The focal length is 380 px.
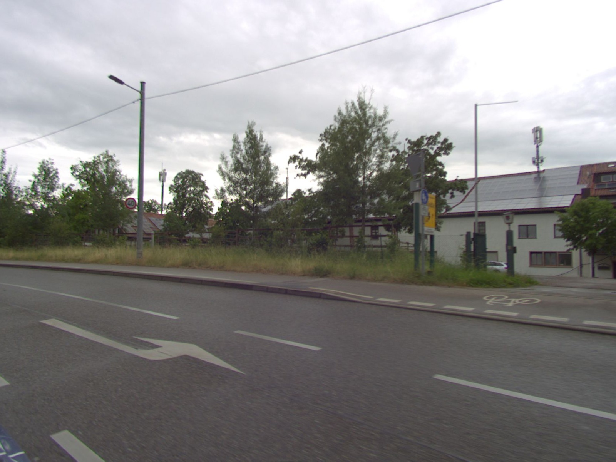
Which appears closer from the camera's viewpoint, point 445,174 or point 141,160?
point 141,160

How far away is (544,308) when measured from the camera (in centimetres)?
696

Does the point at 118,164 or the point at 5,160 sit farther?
the point at 5,160

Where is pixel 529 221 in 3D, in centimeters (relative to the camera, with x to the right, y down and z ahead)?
(2338, -102, 4179)

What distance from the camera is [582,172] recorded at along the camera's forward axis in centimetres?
5142

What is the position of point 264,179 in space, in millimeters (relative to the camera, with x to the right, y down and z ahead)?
(-2385, -2728, 20857)

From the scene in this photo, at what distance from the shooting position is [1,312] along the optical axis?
7.57 metres

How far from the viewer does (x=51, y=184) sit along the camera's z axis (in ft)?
114

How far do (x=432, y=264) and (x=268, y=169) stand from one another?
1315 centimetres

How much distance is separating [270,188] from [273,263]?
8.25 meters

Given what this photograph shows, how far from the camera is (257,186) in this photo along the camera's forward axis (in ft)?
69.0

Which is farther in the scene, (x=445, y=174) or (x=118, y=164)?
(x=118, y=164)

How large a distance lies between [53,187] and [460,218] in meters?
43.0

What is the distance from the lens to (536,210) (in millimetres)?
40975

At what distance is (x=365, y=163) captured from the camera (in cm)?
1760

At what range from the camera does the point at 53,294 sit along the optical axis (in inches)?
389

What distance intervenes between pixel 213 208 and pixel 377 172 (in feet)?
159

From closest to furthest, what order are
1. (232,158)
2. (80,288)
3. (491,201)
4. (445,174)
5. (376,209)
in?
(80,288)
(376,209)
(232,158)
(445,174)
(491,201)

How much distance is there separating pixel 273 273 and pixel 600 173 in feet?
160

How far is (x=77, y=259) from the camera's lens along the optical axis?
21574 mm

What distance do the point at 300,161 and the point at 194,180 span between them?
2199 cm

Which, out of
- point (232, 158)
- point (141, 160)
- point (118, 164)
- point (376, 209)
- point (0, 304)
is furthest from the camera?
point (118, 164)

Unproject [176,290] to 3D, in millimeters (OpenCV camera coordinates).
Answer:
(-3515, 1534, 10131)
